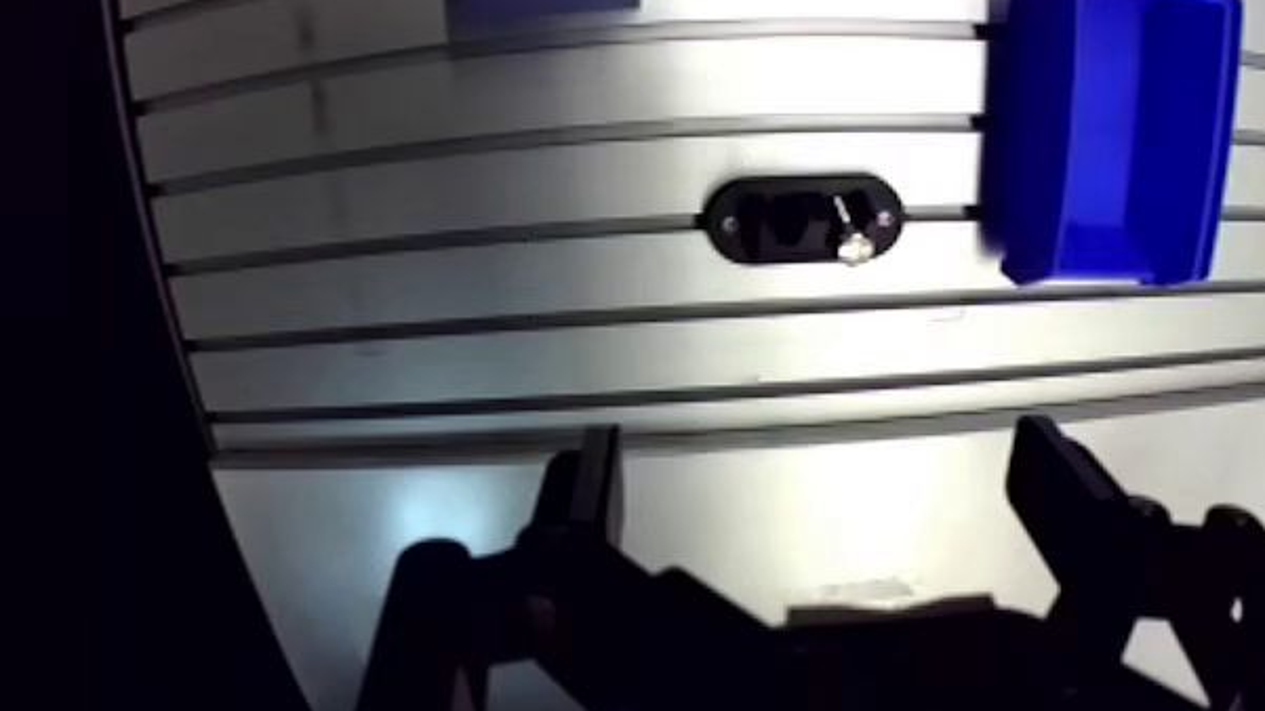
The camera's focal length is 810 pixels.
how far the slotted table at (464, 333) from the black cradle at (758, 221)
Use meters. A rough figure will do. 0.17 m
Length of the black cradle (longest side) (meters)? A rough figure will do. 0.11 m
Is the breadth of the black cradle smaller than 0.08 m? yes
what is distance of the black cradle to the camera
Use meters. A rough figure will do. 0.40 m
